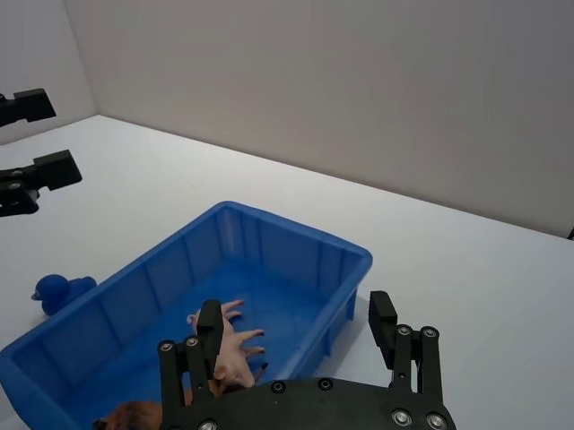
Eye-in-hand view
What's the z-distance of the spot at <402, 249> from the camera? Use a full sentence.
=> In camera coordinates, the spot at <402, 249> has a depth of 427 millimeters.
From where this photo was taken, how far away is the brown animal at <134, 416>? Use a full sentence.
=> The picture puts the brown animal at <134, 416> at a depth of 233 millimeters.
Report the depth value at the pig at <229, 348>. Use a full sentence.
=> The camera is separated from the pig at <229, 348> by 274 millimeters.
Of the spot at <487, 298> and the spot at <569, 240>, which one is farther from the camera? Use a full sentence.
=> Of the spot at <569, 240> and the spot at <487, 298>, the one with the larger depth is the spot at <569, 240>.
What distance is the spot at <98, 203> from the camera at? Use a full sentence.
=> Seen from the camera, the spot at <98, 203> lies at a depth of 531 millimeters.
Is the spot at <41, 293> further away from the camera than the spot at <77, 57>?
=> Nope.
